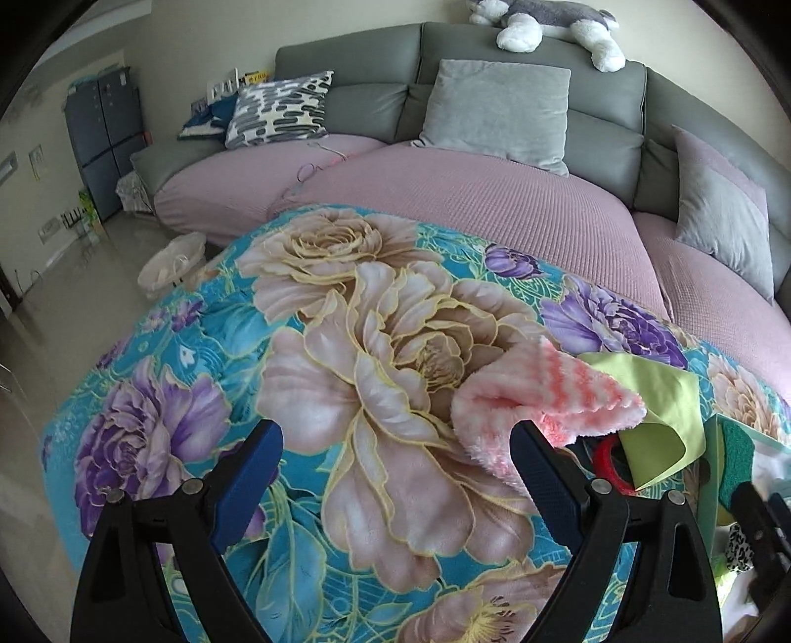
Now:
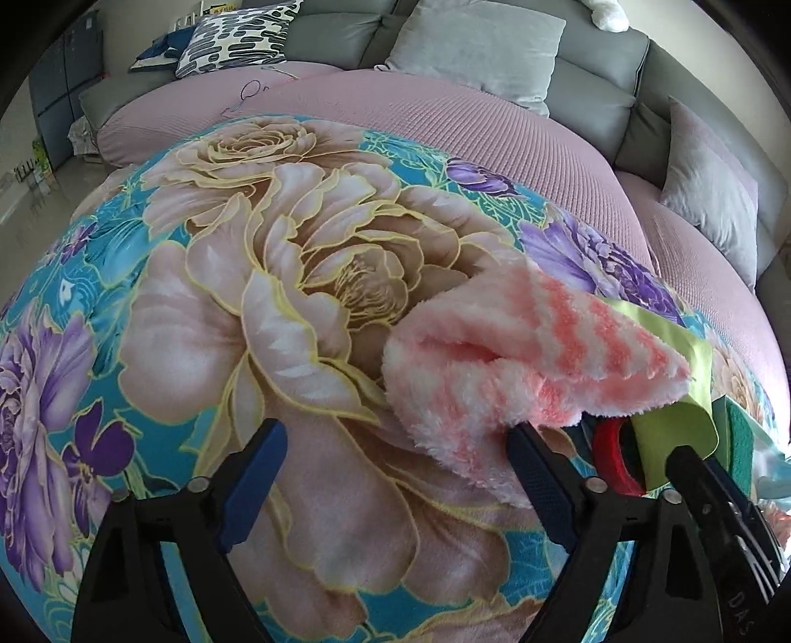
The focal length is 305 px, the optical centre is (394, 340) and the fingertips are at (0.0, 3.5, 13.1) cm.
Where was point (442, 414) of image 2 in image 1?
[486, 438]
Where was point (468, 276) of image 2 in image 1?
[503, 350]
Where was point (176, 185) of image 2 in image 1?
[275, 277]
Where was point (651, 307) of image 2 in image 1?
[652, 351]
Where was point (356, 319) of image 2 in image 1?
[432, 385]
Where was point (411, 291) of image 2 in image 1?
[466, 364]
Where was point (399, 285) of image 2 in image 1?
[457, 360]
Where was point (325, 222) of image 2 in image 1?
[402, 316]
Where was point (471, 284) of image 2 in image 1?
[504, 358]
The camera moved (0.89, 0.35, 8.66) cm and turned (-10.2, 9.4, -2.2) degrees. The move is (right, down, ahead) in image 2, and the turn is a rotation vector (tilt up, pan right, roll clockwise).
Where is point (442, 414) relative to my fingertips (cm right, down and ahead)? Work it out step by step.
Match in image 1: (486, 438)
Lens distortion: too large to triangulate
Depth ≈ 10.7 cm
Right of the camera ≈ 1.8 cm
Down from the camera ≈ 2.7 cm
Offset = (right, down, depth) - fingertips = (1.8, 2.7, 10.7) - (0.0, 3.5, 13.1) = (1.8, -0.8, -2.4) cm
Between the fingers? maybe
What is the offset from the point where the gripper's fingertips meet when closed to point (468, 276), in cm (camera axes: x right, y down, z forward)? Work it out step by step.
Match in image 1: (503, 350)
Lens distortion: too large to triangulate
Depth ≈ 17.8 cm
Right of the camera ≈ 4.5 cm
Down from the camera ≈ -3.9 cm
Offset = (right, down, depth) - fingertips = (4.5, -3.9, 17.8) - (0.0, 3.5, 13.1) = (4.5, -7.4, 4.7) cm
Between the fingers? no
